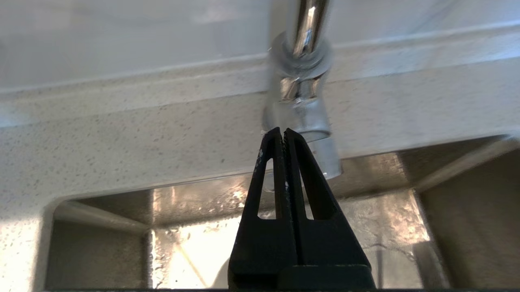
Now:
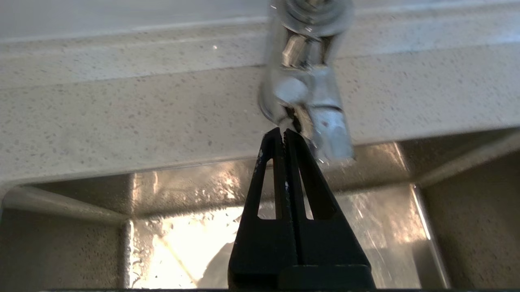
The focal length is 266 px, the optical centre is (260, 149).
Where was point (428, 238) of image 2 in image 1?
[428, 240]
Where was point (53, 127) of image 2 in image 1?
[92, 151]
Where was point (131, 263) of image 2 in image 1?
[154, 268]
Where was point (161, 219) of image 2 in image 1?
[179, 228]
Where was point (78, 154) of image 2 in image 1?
[114, 173]
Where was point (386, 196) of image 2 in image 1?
[386, 201]
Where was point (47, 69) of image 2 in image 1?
[87, 103]
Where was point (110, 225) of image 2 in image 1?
[134, 234]
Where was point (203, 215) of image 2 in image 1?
[217, 223]
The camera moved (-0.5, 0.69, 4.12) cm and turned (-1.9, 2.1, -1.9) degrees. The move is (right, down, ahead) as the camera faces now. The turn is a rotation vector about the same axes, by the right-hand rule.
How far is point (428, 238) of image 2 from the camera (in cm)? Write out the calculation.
In image 1: (428, 240)
Lens distortion: small
Corrected for the turn = (428, 240) rotated by (1.9, -2.1, 1.9) degrees = (410, 234)
Parallax in x = 410 - 428 = -18 px
Pixels from centre = 410 - 260 = 150 px
Depth = (focal length * move right - pixels from centre * move ahead) / parallax = (266 * (-0.5) - 150 * 4.12) / (-18) = (-133 - 618) / (-18) = -751 / (-18) = 41.7 cm
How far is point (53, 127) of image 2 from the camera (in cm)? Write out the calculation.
In image 1: (92, 151)
Lens distortion: small
Corrected for the turn = (92, 151) rotated by (1.9, -2.1, 1.9) degrees = (78, 136)
Parallax in x = 78 - 53 = 25 px
Pixels from centre = 78 - 260 = -182 px
Depth = (focal length * move right - pixels from centre * move ahead) / parallax = (266 * (-0.5) - (-182) * 4.12) / 25 = (-133 - (-749.84)) / 25 = 616.84 / 25 = 24.7 cm
